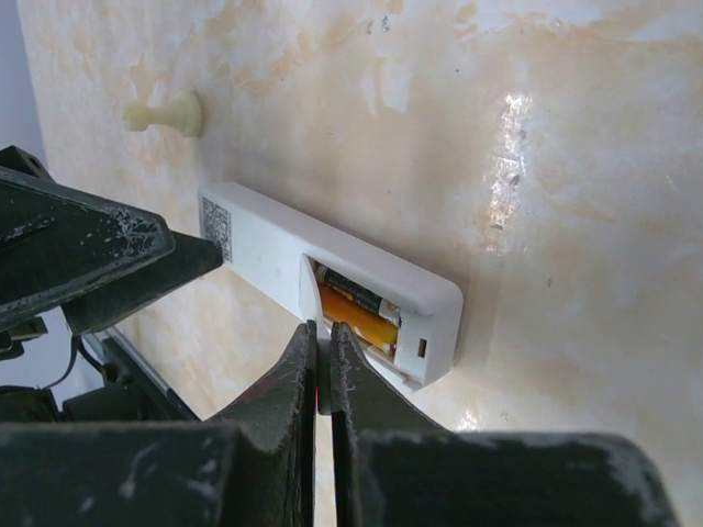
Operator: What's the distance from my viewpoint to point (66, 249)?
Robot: 0.144 m.
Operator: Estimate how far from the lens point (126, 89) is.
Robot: 0.324 m.
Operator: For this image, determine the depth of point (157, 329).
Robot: 0.389 m.
